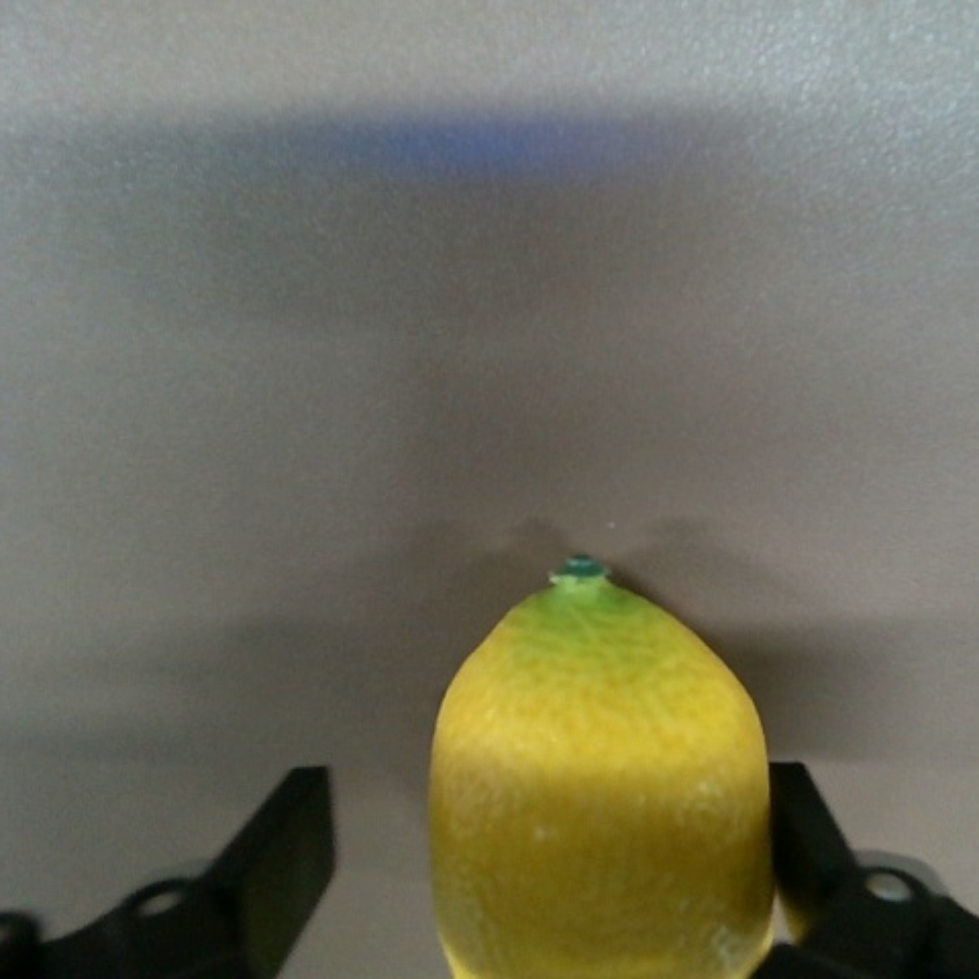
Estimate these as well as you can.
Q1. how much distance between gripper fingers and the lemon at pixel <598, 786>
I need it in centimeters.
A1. 5.4 centimeters

